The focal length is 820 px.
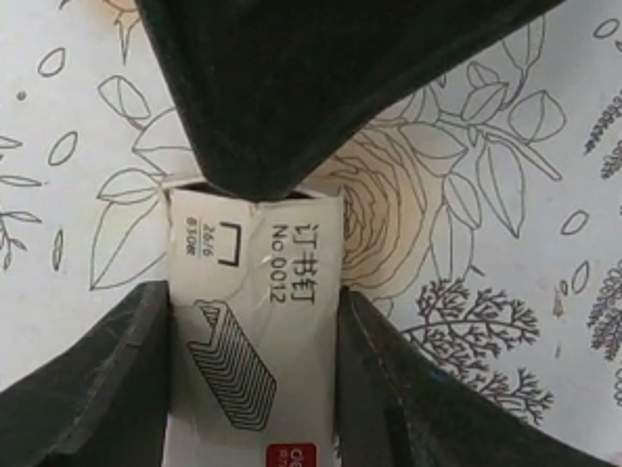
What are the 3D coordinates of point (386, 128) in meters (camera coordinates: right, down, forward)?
(0.013, -0.019, 0.147)

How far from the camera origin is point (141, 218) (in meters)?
0.149

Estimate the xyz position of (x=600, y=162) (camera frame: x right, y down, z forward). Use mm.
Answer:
(51, -13, 149)

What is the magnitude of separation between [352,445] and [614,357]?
0.064 m

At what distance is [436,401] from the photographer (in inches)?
3.64

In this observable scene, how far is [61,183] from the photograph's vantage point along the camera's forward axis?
0.483ft

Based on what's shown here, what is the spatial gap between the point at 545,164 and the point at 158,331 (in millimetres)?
74

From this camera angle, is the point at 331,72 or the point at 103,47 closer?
the point at 331,72

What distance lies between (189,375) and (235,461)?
0.056ft

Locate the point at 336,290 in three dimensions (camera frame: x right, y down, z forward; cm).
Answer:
(0.4, 0.9, 13.5)

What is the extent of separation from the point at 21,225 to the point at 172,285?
3.5cm

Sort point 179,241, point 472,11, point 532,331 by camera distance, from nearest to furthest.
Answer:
1. point 472,11
2. point 179,241
3. point 532,331

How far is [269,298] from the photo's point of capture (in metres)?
0.133

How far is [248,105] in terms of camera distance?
0.105 m

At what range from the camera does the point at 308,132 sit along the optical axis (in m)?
0.107

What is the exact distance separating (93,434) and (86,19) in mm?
85

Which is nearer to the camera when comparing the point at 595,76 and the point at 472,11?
the point at 472,11

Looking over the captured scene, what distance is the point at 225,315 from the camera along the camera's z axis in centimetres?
13.4

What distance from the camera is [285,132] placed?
0.353ft

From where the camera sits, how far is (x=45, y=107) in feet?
0.474

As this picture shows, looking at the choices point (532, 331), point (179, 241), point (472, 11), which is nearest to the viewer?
point (472, 11)

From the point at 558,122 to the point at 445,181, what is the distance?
22mm

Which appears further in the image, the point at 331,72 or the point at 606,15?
the point at 606,15
